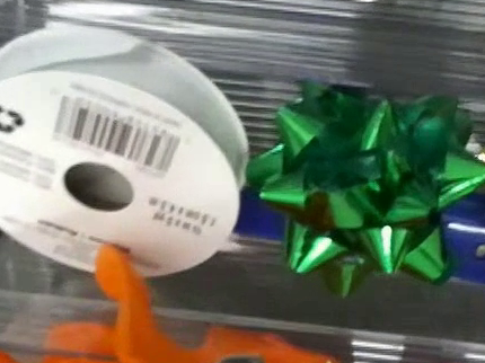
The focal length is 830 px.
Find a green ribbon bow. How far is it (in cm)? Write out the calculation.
Pixel: (370, 167)
Edge pixels: (354, 288), (375, 97)
Apparent size = sqrt((375 - 354)**2 + (288 - 97)**2) = 192 px
Real size ~ 5.5 cm
Distance = focal length * real size / apparent size = 830 * 5.5 / 192 = 23.8 cm
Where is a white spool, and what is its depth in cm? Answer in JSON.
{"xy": [99, 142], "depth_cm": 22.1}
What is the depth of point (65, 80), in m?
0.208
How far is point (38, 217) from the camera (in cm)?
24.5
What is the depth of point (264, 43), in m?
0.279
